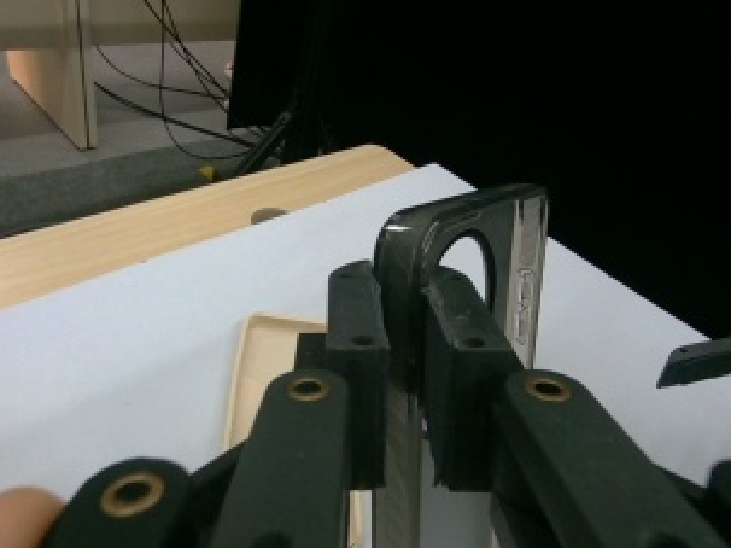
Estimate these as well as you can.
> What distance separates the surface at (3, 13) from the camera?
1.272 metres
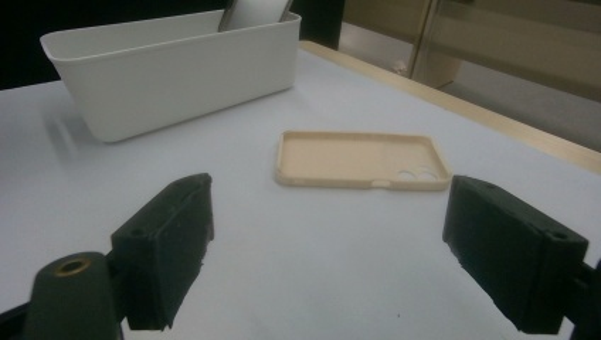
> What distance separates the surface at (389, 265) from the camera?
0.224 metres
